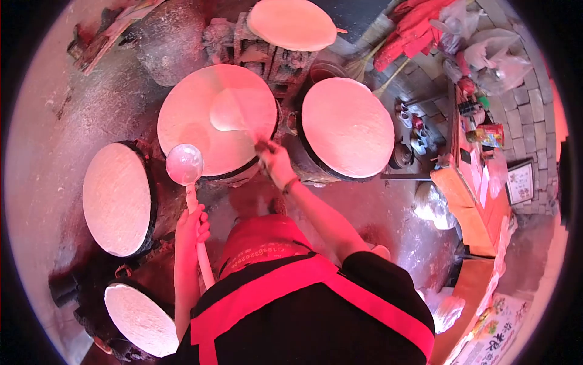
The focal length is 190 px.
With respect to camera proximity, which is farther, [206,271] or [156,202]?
[156,202]

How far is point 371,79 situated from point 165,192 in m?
1.94

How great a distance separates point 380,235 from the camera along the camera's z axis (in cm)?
156.9

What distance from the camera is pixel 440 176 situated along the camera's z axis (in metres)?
0.91

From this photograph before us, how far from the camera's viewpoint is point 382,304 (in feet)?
0.55

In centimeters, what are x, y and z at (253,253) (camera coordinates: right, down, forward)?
(-8.5, 16.8, 42.7)

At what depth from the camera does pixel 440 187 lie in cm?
100.0

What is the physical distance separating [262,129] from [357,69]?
1.39m

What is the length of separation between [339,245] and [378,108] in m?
0.56

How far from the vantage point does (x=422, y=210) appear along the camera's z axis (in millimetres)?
1539

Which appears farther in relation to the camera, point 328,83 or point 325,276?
point 328,83

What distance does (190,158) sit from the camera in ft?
1.29

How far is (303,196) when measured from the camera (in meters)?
0.43

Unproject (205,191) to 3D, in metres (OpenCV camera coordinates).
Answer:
(-0.585, 0.047, 1.226)

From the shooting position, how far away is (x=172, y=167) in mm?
371

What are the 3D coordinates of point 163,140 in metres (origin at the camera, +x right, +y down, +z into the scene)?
(-0.377, -0.131, 0.457)

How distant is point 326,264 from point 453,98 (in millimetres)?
1511

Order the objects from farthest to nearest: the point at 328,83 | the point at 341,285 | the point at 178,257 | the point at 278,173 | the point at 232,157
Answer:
1. the point at 328,83
2. the point at 232,157
3. the point at 278,173
4. the point at 178,257
5. the point at 341,285

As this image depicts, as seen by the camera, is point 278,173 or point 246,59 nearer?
point 278,173

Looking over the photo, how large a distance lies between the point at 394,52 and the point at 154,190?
166.9cm

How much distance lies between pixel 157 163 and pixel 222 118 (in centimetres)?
31.7

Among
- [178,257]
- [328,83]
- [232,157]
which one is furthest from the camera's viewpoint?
[328,83]

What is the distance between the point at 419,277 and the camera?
5.460ft
